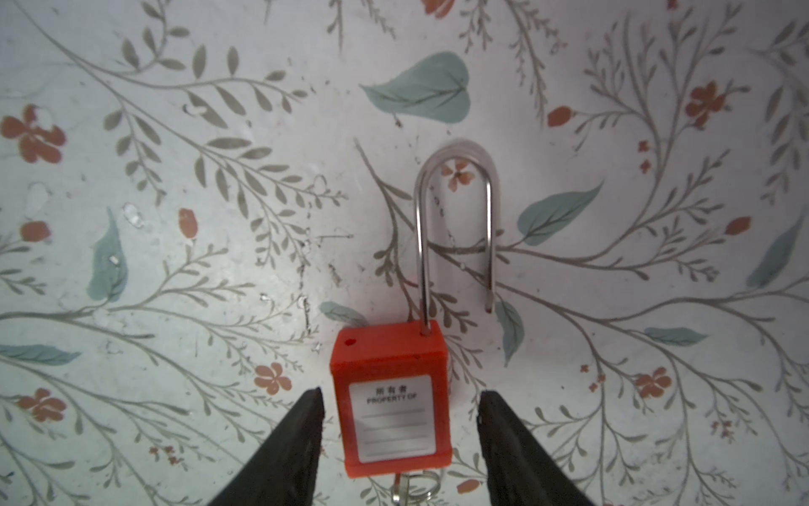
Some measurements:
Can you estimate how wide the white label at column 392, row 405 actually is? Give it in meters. The white label at column 392, row 405: about 0.027 meters.
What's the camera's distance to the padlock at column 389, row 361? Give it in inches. 3.6 inches, roughly.
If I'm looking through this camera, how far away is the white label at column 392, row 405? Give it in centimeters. Looks like 9.4 centimeters.
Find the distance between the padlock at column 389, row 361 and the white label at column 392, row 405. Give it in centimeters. 1.5 centimeters or so.
